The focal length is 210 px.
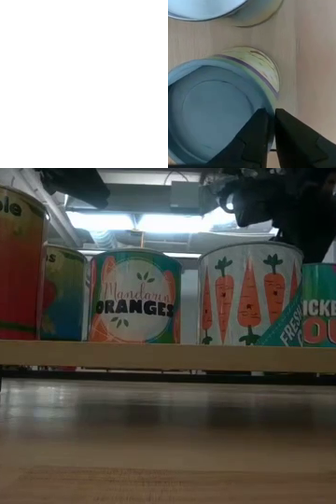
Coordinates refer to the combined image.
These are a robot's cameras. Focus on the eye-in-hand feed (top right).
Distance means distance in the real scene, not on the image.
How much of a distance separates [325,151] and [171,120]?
0.082m

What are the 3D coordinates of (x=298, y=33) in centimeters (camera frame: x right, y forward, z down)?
(4.8, 21.5, -5.1)

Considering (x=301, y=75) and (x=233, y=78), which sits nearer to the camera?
(x=233, y=78)

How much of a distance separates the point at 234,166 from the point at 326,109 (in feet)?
0.691

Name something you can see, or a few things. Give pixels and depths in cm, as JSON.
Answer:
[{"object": "pale-blue-topped can", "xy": [208, 113], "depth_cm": 11.1}]

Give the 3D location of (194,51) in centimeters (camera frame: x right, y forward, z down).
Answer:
(-5.0, 18.7, -2.8)

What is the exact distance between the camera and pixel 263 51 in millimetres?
177

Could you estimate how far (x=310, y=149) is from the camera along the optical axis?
6.3 cm

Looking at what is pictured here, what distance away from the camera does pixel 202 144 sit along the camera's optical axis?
11.3 cm

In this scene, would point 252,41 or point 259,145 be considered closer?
point 259,145

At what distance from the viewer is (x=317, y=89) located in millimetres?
224

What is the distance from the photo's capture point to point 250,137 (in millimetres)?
71

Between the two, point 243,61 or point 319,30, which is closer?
point 243,61

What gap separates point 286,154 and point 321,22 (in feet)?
0.543

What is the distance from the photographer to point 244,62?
0.114 metres

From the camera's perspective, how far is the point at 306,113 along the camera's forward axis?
0.231m

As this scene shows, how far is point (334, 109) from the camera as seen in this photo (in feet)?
0.740

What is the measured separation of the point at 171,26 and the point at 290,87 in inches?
4.56
